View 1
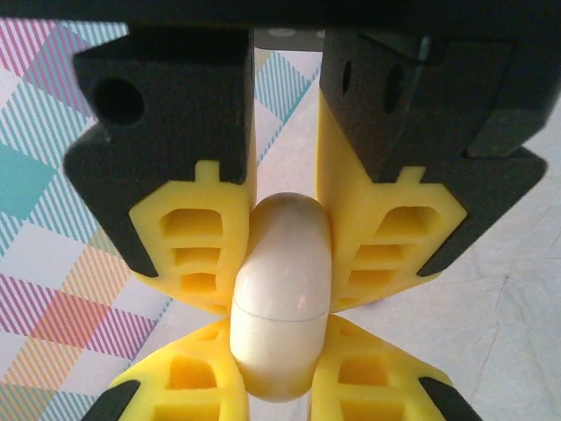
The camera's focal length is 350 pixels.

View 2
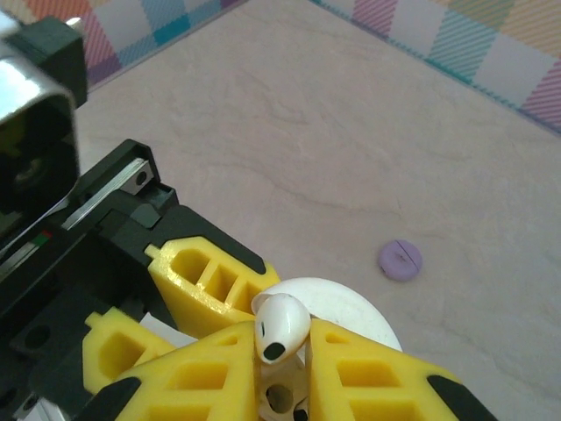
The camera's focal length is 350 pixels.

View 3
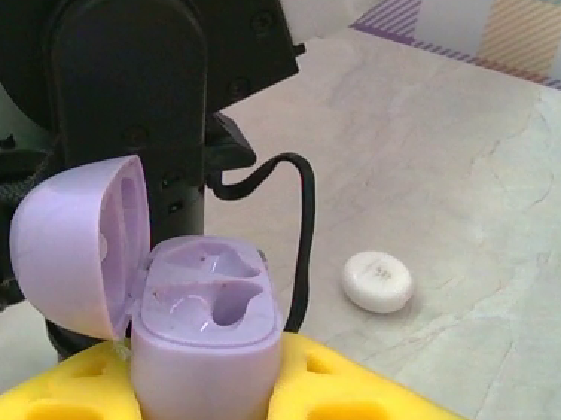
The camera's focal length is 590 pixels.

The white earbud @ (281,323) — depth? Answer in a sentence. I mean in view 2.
The distance between the camera and the white earbud @ (281,323) comes out to 78 millimetres.
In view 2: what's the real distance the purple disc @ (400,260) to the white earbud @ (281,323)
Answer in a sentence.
Between the purple disc @ (400,260) and the white earbud @ (281,323), the distance is 358 millimetres.
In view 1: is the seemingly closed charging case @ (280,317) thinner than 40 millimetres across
Yes
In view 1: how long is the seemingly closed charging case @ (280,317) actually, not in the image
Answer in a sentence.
The longest measurement of the seemingly closed charging case @ (280,317) is around 44 millimetres.
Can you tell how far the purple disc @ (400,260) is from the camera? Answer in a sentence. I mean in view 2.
Looking through the camera, the purple disc @ (400,260) is about 404 millimetres away.
